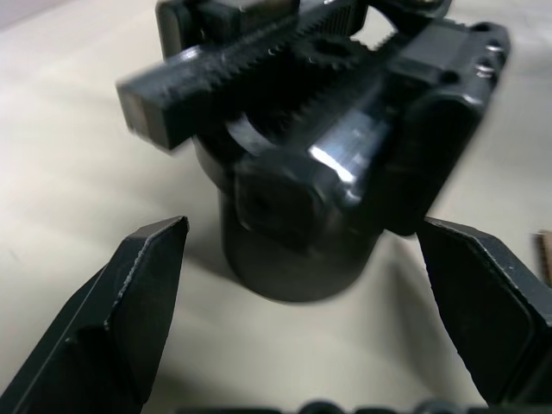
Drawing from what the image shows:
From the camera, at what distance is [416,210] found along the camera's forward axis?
7.2cm

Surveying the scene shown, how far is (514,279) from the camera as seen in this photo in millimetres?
63

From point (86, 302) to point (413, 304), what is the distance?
84 millimetres

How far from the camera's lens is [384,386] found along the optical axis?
3.24 inches

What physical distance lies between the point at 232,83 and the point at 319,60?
1.8 cm

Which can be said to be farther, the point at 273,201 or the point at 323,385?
the point at 323,385

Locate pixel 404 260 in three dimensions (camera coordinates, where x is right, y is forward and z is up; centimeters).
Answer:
(4.1, 10.9, -1.7)

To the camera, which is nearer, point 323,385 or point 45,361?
point 45,361

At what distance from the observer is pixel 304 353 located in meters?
0.088

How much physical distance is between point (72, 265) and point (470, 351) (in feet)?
0.353

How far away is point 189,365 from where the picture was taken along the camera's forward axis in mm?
82

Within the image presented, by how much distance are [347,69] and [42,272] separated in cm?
10.0

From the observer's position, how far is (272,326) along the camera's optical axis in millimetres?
92

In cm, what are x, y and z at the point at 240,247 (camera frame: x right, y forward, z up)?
(-1.0, 9.2, -1.1)

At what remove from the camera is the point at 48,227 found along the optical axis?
0.110 m

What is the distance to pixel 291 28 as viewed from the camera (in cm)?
7.1

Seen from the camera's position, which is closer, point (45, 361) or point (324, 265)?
point (45, 361)

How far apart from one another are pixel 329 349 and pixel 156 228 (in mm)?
55

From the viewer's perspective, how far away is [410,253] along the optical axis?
0.365ft

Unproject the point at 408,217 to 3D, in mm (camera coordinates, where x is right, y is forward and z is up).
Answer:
(29, 74, -3)

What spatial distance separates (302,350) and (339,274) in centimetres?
2.2
